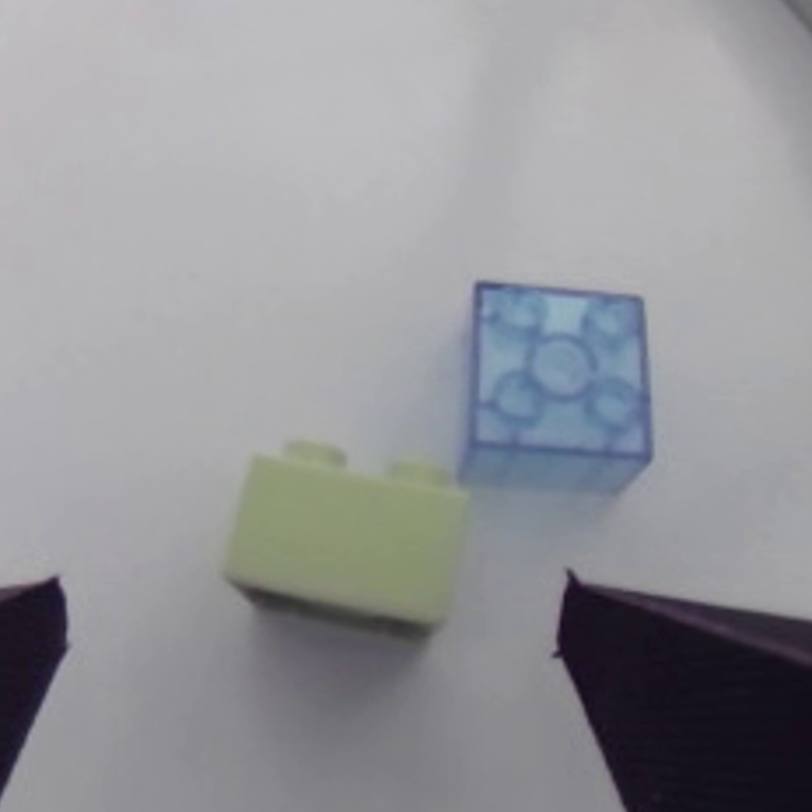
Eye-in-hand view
To grab the translucent blue plastic duplo brick at pixel (x=558, y=372) from the side while staying clear of the small yellow-green plastic duplo brick at pixel (x=348, y=537), approach from its left or right side, camera's view? Return JSON. Answer: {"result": "right"}
If the image were flipped so that up becomes down, which side of the translucent blue plastic duplo brick at pixel (x=558, y=372) would the small yellow-green plastic duplo brick at pixel (x=348, y=537) be on, right or left? Return JSON. Answer: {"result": "left"}
